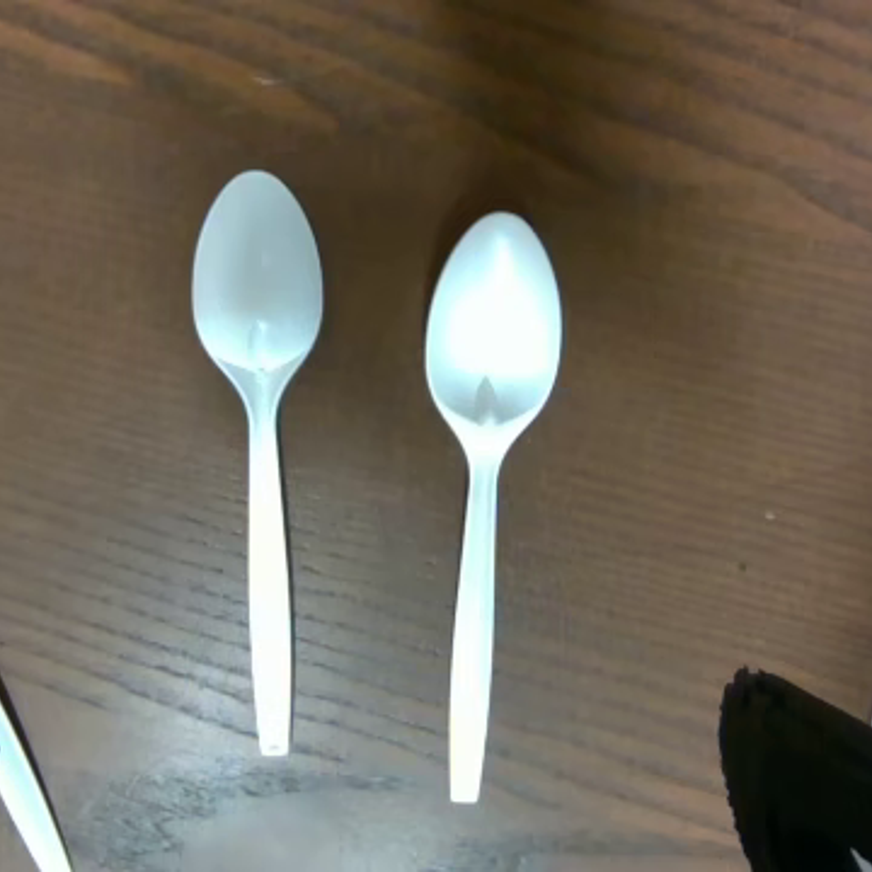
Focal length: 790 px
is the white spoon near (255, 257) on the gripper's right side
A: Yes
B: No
B: No
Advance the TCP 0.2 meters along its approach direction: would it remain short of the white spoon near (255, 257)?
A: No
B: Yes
A: No
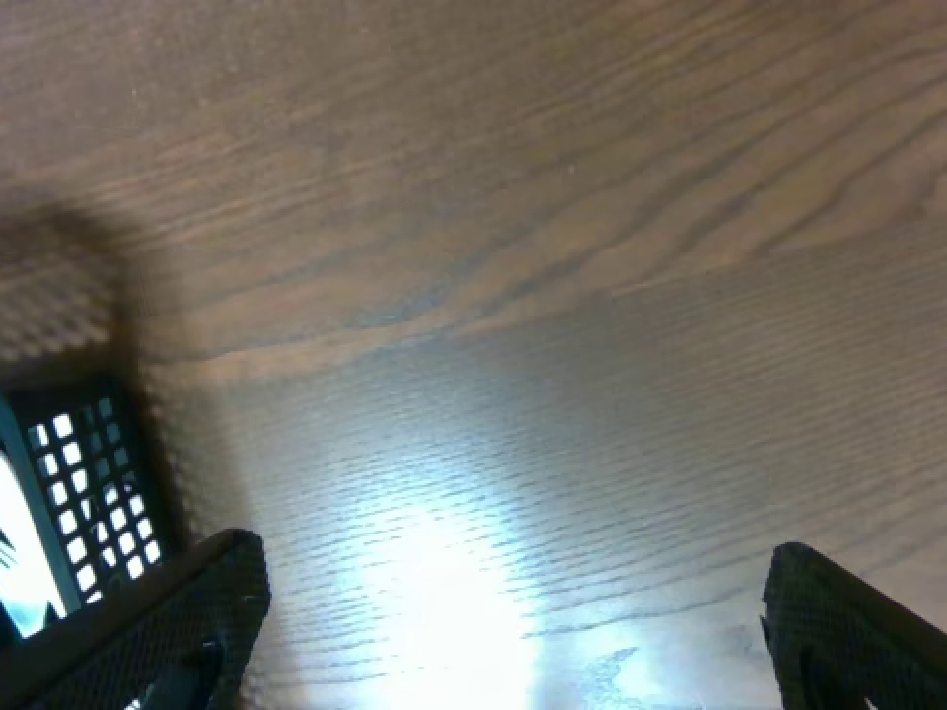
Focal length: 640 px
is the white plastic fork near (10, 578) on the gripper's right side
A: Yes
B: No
B: No
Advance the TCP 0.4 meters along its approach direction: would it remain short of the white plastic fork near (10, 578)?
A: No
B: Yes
A: No
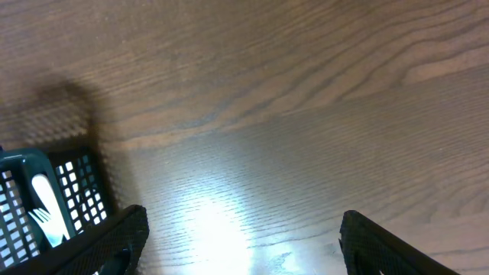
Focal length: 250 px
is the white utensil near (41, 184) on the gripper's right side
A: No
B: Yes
A: No
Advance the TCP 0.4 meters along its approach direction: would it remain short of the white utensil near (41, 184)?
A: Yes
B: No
B: No
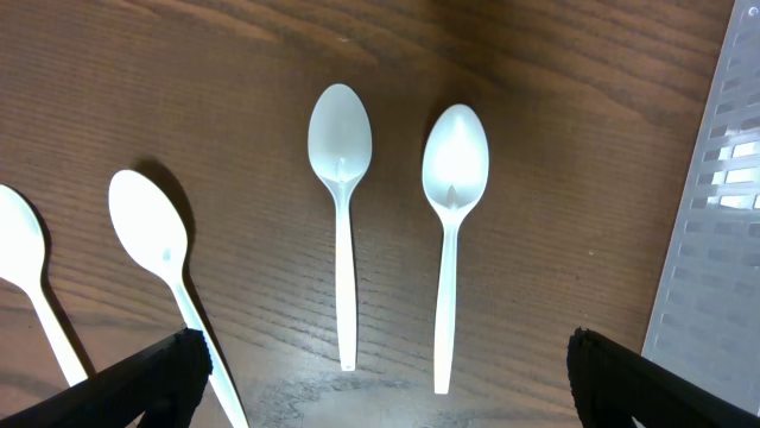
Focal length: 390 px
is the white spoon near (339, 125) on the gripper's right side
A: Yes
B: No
B: No
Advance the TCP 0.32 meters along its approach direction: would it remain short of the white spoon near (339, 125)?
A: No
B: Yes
A: No
